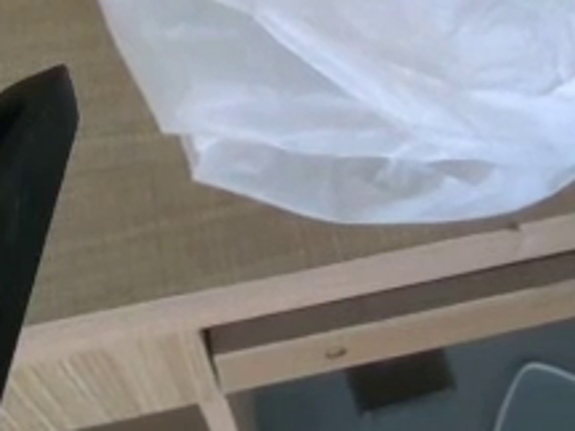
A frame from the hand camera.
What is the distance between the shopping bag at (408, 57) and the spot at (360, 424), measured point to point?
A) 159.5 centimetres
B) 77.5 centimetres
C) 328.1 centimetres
B)
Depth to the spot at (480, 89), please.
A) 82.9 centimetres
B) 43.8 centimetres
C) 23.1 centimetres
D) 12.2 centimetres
C)
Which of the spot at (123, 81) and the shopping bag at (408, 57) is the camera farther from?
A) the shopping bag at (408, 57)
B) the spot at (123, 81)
B)
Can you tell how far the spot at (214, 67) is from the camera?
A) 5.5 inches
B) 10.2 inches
B)
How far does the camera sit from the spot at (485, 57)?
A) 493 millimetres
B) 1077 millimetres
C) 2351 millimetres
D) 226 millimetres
D)
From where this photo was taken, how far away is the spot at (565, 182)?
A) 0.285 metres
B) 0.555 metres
A)
